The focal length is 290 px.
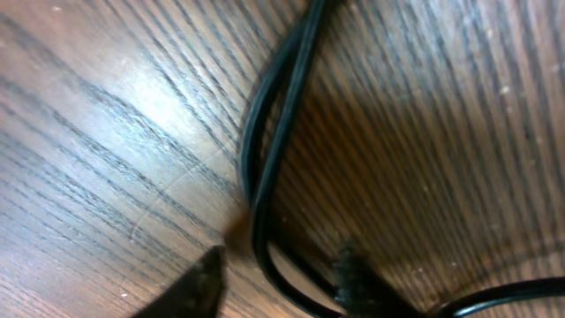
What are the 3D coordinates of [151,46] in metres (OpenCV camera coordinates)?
(-0.031, -0.026, 0.066)

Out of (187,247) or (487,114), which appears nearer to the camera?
(487,114)

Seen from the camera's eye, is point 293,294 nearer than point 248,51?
No

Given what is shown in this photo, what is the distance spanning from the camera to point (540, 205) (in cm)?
7.8

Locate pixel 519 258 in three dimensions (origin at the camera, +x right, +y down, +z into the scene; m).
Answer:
(0.073, 0.031, 0.088)

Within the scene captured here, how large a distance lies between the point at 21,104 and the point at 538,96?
0.425 ft

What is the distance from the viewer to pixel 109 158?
0.08 m

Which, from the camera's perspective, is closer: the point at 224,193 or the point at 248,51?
the point at 248,51

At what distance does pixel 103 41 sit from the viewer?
0.07 metres

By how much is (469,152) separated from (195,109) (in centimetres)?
7.0

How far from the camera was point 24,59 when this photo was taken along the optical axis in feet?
0.23

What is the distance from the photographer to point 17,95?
76 mm

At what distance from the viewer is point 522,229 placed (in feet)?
0.27

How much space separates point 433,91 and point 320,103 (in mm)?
26

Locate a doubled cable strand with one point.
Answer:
(265, 159)

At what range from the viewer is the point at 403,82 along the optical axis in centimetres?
6.5

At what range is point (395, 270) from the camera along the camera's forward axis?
9.6 centimetres

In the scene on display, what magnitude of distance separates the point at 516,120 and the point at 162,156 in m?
0.09
